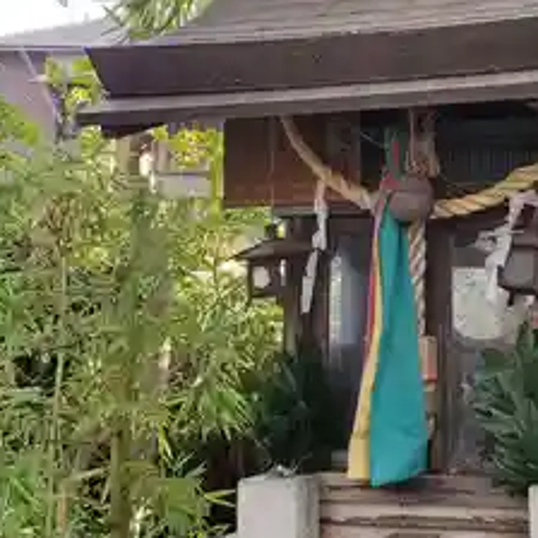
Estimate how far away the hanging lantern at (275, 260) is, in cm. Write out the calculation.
Edge pixels: (248, 293), (311, 238)
True size ≈ 26.0 cm
Apparent size = √((311 − 248)² + (293 − 238)²) = 84 px
Focal length ≈ 1110 px
Distance = focal length × true size / apparent size = 1110 × 26.0 / 84 = 343.6 cm
